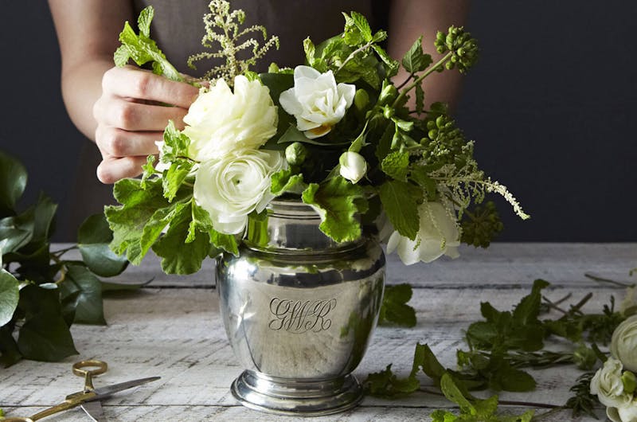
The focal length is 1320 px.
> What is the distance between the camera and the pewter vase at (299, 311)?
It's roughly 1004 millimetres from the lens.
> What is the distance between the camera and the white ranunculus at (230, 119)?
It's roughly 946 millimetres from the lens.
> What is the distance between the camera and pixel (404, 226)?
It's roughly 970 millimetres from the lens.
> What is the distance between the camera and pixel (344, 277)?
It's roughly 1011 millimetres from the lens.
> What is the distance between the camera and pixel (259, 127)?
It's roughly 952 millimetres from the lens.
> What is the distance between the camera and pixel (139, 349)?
It's roughly 1164 millimetres from the lens.
